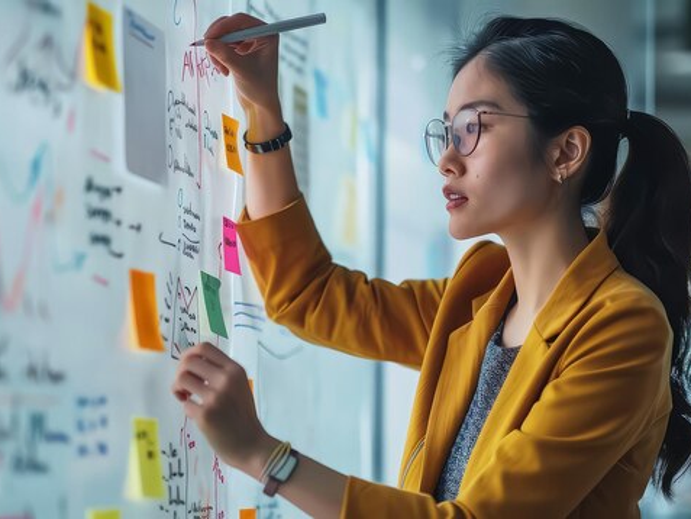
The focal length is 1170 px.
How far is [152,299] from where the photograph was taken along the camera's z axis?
4.99ft

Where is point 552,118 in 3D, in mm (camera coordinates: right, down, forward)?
(288, -196, 1619)

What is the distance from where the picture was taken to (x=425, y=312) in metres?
1.86

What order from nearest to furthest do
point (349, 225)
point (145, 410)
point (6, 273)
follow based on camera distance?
point (6, 273) → point (145, 410) → point (349, 225)

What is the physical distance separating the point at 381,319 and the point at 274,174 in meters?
0.29

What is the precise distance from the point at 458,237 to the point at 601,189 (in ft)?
0.87

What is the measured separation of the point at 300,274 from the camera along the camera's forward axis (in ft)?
5.85

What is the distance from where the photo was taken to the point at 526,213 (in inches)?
63.8

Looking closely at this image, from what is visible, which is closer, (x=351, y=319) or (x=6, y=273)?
(x=6, y=273)

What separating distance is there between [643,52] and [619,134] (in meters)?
2.19

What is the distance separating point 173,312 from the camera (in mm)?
1587

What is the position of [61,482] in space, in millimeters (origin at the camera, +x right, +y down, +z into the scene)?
(-315, 247, 1304)

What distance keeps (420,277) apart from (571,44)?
1477mm

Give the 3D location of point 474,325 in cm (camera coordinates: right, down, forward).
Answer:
(19, 10, 171)

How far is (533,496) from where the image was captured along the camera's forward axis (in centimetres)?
136

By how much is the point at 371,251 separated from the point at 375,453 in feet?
1.62

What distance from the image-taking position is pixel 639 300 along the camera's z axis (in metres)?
1.49

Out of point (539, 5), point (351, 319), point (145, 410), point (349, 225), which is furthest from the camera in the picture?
point (539, 5)

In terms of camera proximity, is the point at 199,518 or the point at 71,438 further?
the point at 199,518

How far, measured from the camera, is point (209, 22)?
1.76 meters

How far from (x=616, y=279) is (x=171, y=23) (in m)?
0.70

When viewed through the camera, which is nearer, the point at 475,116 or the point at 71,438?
the point at 71,438

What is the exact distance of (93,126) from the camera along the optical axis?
4.52ft
